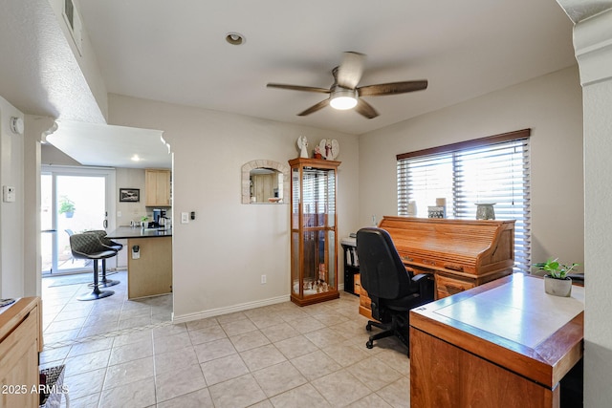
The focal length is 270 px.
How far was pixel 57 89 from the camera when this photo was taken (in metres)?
1.93

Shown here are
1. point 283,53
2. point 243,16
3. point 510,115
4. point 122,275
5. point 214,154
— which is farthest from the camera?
point 122,275

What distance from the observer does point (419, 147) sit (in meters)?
3.46

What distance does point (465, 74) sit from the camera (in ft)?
7.88

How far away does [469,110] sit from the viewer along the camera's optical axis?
296cm

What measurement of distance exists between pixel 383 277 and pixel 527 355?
151 cm

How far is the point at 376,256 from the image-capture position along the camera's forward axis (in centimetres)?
237

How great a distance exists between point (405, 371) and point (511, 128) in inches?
94.8

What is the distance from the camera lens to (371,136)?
13.7 feet

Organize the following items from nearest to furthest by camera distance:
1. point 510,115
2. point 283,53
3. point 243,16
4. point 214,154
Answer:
point 243,16 → point 283,53 → point 510,115 → point 214,154

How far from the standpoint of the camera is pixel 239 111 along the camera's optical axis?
333 centimetres

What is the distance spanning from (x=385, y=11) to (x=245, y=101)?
1.80 m

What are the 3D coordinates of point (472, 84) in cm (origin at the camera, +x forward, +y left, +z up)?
(260, -158, 113)

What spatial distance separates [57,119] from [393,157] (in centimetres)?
378

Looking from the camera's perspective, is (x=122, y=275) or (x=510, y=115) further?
(x=122, y=275)

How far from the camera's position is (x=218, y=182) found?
331 centimetres

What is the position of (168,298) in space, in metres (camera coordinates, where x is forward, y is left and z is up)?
(3.92, 1.96, -1.35)

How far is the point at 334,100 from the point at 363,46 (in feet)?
1.41

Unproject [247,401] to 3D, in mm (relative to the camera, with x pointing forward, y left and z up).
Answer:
(1837, 394, -1326)

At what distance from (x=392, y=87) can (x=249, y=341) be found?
102 inches

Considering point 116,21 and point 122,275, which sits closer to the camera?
point 116,21

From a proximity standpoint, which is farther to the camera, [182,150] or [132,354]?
[182,150]

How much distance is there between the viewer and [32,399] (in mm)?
1278
